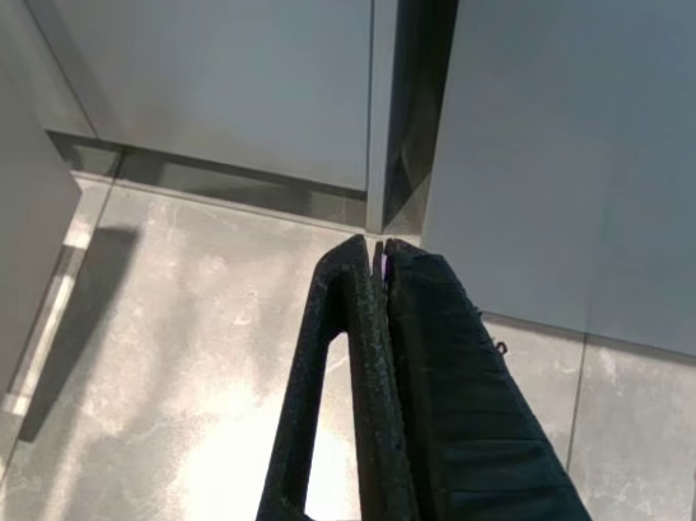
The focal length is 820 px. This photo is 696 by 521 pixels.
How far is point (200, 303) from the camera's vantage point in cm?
86.9

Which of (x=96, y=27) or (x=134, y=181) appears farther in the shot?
(x=134, y=181)

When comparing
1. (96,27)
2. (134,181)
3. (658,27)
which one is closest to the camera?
(658,27)

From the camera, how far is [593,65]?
0.48 meters

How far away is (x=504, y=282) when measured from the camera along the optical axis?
764 mm

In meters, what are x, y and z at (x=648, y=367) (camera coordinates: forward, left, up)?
(0.834, -0.308, -0.112)

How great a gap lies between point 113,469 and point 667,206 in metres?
0.57

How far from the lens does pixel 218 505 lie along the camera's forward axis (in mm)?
794

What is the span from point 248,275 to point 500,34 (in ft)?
1.56

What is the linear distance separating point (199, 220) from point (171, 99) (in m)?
0.18

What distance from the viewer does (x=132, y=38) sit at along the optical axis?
68.0cm

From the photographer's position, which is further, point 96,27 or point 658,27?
point 96,27

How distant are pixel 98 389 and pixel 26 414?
8.0 cm

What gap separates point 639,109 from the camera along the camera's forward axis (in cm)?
50.0

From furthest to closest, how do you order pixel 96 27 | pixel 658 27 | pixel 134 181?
1. pixel 134 181
2. pixel 96 27
3. pixel 658 27

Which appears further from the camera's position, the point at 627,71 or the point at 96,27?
the point at 96,27

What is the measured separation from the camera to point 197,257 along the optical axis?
2.914 feet

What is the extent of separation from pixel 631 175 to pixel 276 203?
44.2cm

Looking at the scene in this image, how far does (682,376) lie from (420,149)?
14.22 inches

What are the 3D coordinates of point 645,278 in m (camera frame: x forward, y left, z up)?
(0.685, -0.249, -0.017)

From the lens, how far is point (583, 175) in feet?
1.89

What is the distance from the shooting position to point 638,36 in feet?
1.47

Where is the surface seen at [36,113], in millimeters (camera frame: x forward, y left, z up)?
(819, 316, 148)
